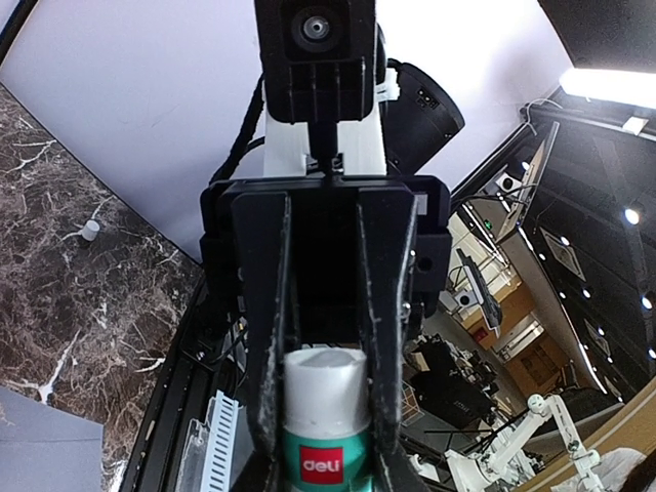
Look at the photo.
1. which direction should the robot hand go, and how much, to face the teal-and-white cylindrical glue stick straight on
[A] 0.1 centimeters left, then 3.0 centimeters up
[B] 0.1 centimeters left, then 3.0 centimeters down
[A]
